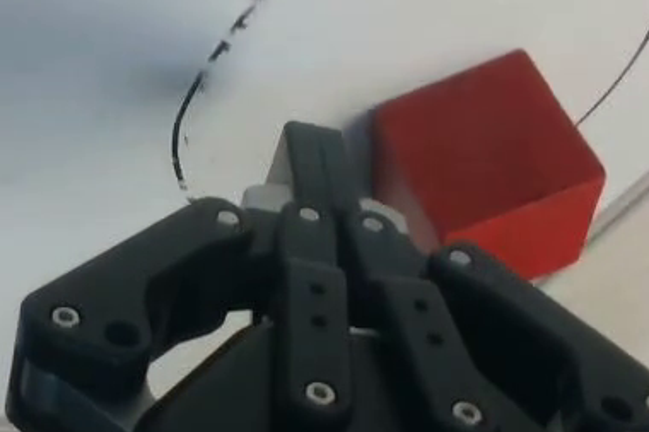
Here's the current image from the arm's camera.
From one end to the other, the red cube @ (485,166) is roughly 2.7 inches.
Measured across, the red cube @ (485,166) comes to 1.9 inches.
The camera sees the red cube @ (485,166) at a depth of 11.4 inches.
